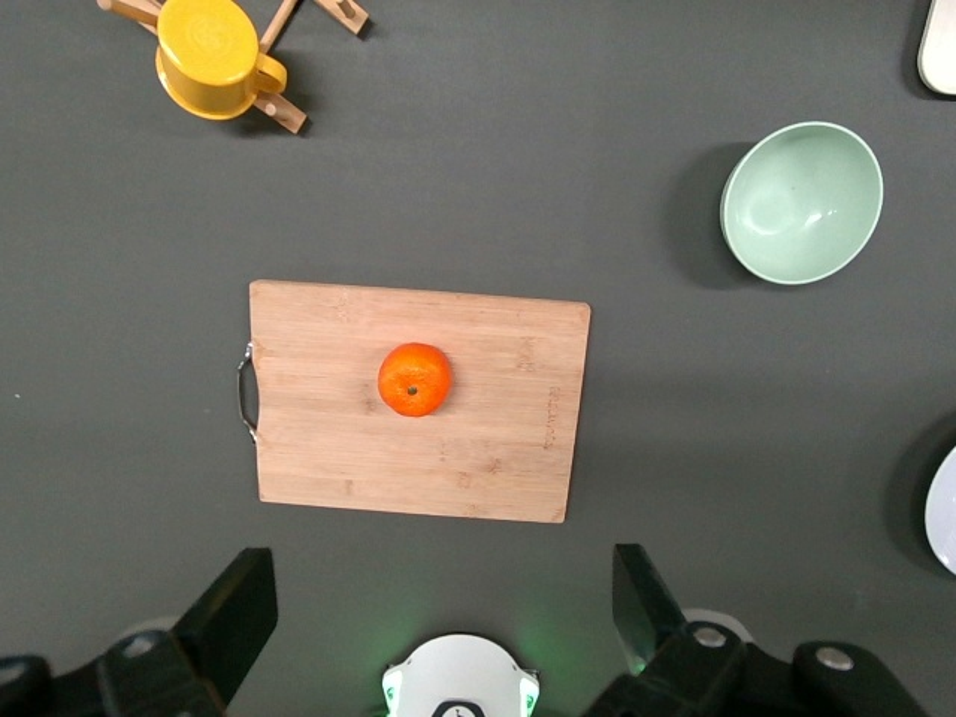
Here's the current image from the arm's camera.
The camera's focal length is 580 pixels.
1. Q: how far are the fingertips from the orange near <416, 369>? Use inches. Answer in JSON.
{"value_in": 14.5}
